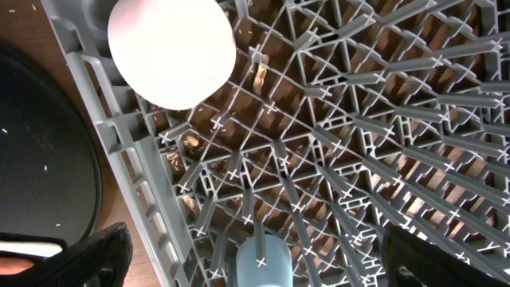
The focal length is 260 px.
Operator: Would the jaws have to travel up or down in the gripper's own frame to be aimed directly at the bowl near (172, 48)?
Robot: Up
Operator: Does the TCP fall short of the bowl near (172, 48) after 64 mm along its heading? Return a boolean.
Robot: True
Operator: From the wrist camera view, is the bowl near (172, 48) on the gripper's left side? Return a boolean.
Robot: True
